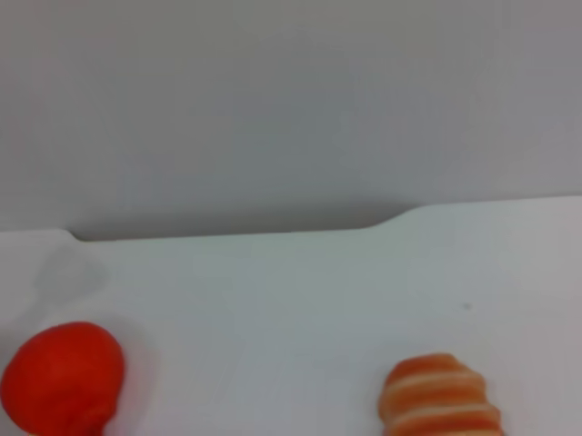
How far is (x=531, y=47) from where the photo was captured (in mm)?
334

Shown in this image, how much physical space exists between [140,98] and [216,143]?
68mm

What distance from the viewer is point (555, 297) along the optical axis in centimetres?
36.1

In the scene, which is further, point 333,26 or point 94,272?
point 94,272

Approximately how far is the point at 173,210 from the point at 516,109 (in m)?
0.33

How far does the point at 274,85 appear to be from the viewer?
0.40 meters

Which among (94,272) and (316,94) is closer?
(316,94)

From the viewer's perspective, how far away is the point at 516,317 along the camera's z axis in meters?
0.36

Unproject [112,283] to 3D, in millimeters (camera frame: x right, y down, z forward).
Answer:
(-174, 61, 521)

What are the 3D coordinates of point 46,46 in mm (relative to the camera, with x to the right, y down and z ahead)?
(-191, -132, 423)

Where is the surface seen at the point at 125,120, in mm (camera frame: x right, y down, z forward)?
(-143, -83, 462)

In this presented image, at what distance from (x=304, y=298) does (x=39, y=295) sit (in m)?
0.28

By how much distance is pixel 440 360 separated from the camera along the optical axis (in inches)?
13.16

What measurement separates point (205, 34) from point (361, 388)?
0.26 metres

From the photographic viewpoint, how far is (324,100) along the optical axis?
39.6cm

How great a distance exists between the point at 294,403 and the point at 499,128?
0.769 ft

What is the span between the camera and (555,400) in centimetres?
31.4

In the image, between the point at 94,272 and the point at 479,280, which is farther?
the point at 94,272

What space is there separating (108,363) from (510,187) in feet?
1.08

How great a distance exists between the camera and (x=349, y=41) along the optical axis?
356mm

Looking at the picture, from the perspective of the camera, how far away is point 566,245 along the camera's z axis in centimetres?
38.7
